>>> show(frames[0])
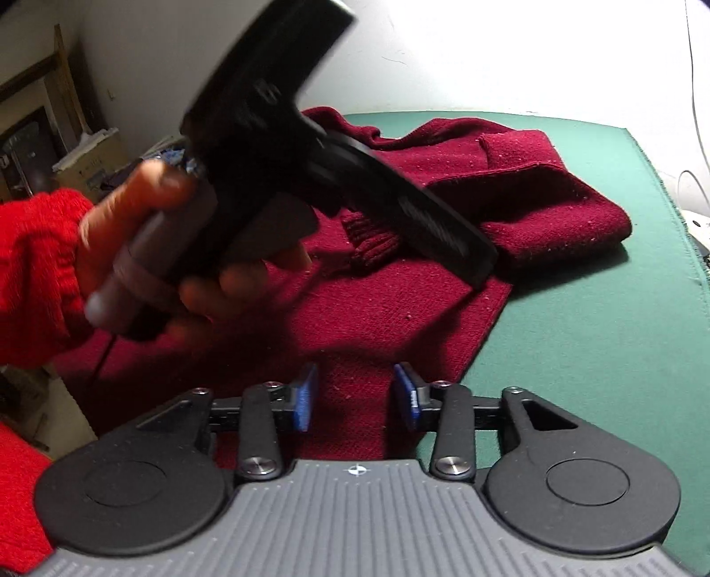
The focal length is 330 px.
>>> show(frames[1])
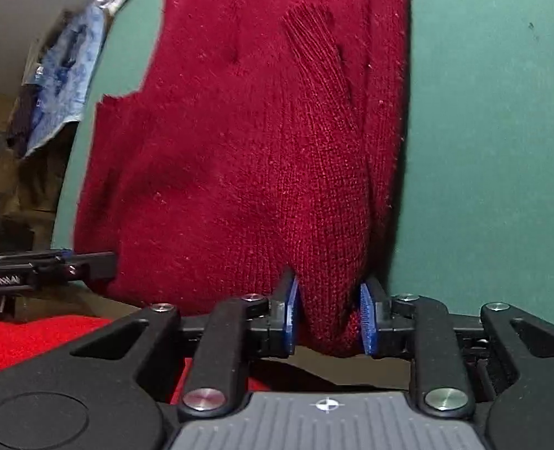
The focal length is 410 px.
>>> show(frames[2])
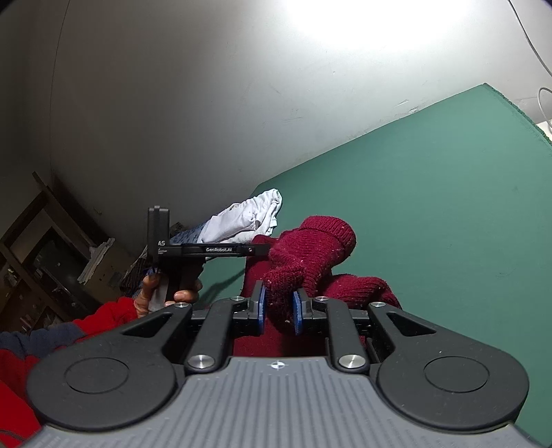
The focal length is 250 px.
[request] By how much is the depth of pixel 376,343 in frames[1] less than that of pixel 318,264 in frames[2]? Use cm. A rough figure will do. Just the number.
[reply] 4
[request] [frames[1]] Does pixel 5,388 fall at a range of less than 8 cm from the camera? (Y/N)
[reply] Y
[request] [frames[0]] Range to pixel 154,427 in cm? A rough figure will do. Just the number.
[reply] 7
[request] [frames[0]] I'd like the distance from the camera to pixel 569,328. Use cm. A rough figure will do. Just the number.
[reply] 17
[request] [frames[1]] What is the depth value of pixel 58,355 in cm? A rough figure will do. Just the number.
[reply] 7
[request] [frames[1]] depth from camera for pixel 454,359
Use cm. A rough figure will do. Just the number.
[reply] 7
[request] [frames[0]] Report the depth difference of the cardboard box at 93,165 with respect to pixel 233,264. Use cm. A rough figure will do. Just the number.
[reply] 85
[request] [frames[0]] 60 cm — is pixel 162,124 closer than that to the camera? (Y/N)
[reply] N
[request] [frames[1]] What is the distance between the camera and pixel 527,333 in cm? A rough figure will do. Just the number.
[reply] 8
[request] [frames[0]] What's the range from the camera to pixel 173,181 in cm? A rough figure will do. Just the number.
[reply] 12
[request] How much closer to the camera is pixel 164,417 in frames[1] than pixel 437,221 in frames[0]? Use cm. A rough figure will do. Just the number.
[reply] 8
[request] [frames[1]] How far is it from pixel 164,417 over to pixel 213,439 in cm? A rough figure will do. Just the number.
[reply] 1
